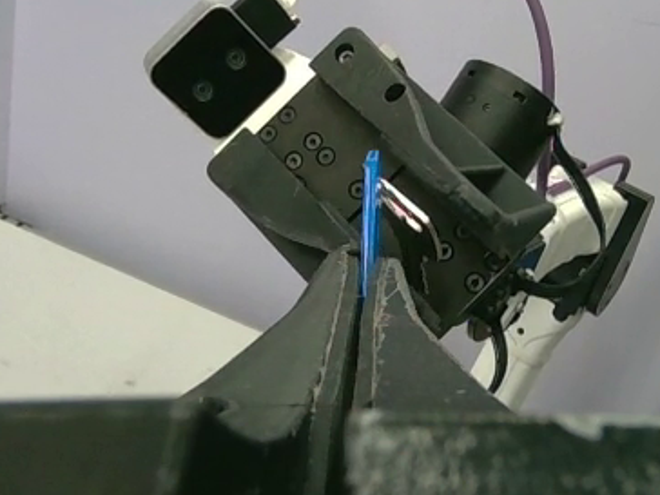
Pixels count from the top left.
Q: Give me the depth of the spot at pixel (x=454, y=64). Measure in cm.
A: 83.1
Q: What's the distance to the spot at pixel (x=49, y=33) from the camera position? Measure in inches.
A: 40.6
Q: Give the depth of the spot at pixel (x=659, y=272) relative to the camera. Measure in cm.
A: 84.9
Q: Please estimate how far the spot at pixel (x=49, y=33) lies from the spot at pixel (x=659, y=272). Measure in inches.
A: 35.1
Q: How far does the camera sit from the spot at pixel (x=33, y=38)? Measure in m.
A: 1.045
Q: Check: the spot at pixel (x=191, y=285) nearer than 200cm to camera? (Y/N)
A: Y
